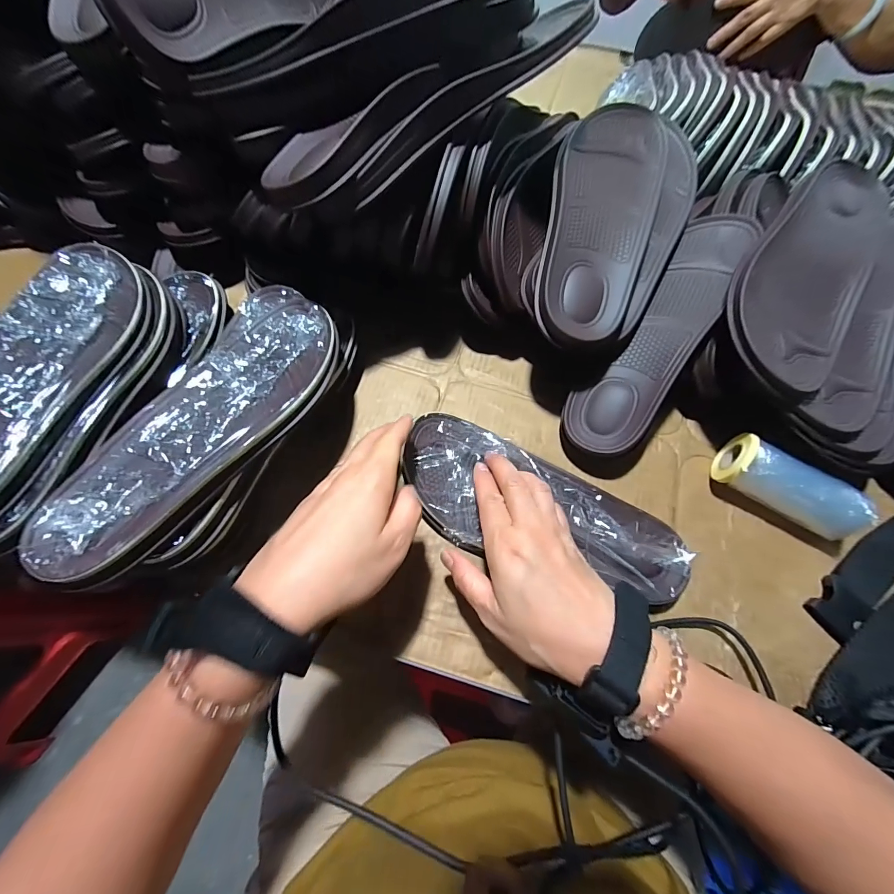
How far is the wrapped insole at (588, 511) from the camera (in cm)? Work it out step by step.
Edge pixels: (403, 454), (682, 594)
True span ~ 26.3 cm
Span in the image = sqrt((682 - 403)**2 + (594 - 454)**2) = 312 px
Focal length ~ 380 px
Distance = focal length * true span / span in the image = 380 * 26.3 / 312 = 32.0 cm
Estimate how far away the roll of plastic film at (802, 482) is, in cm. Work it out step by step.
Edge pixels: (720, 449), (870, 529)
True span ~ 15.0 cm
Span in the image = sqrt((870 - 720)**2 + (529 - 449)**2) = 170 px
Distance = focal length * true span / span in the image = 380 * 15.0 / 170 = 33.5 cm
